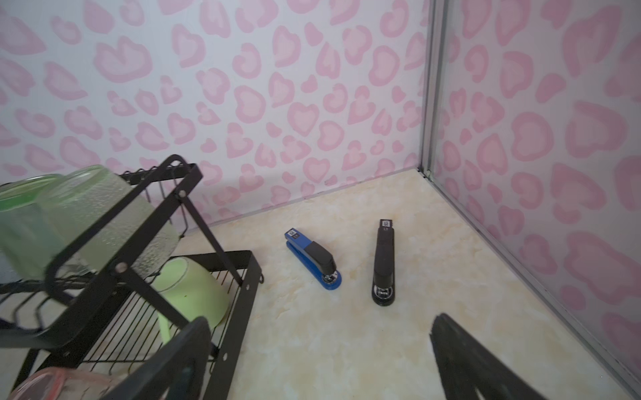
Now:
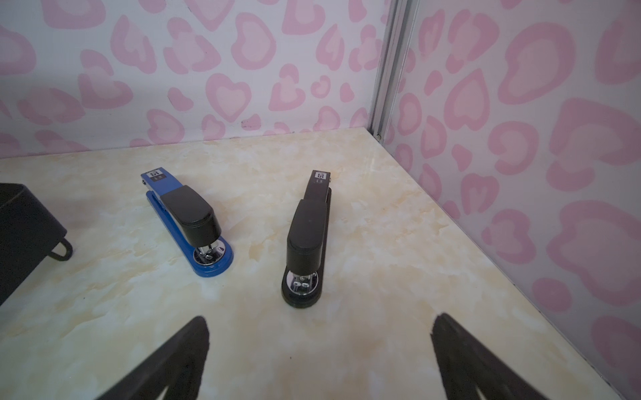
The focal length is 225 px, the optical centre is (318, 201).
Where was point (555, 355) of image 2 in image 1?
[552, 335]
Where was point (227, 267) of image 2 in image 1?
[340, 284]
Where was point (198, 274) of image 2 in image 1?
[326, 288]
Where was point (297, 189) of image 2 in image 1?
[371, 231]
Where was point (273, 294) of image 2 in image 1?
[368, 298]
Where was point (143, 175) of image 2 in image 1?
[286, 234]
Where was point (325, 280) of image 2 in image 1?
[396, 290]
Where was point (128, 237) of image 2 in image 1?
[285, 269]
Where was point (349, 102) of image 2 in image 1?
[400, 151]
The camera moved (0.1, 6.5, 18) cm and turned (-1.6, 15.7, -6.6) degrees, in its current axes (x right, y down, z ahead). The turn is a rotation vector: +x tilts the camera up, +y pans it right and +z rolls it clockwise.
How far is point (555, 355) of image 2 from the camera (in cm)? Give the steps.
In image 1: (552, 335)
Lens distortion: small, but non-square pixels can throw off triangulation
Depth by eye ≈ 17.8 cm
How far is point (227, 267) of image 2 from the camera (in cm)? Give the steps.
In image 1: (340, 284)
Lens distortion: small
Without the rotation = (340, 284) rotated by (1.6, -15.7, 6.6) degrees = (269, 277)
Parallax in x = 269 - 227 = 42 px
Pixels from centre = 269 - 318 = -49 px
Depth = (focal length · move right - pixels from centre · move ahead) / parallax = (225 · 0.1 - (-49) · 18) / 42 = (22.5 - (-882)) / 42 = 904.5 / 42 = 21.5 cm
